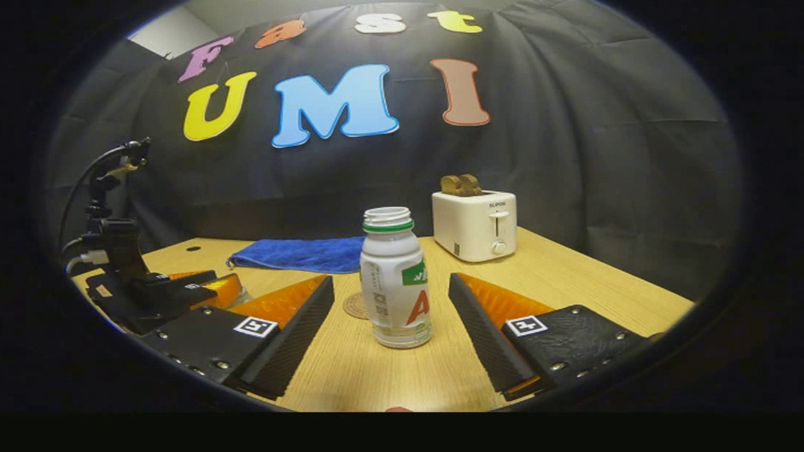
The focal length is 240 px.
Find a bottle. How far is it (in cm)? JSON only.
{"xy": [394, 275], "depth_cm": 19.5}
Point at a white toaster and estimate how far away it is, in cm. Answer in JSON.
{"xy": [472, 219], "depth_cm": 39.7}
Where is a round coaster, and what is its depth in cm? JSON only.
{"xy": [355, 308], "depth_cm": 31.3}
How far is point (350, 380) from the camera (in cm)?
17.2
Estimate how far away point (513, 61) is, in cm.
57.7
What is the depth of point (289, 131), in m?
0.66
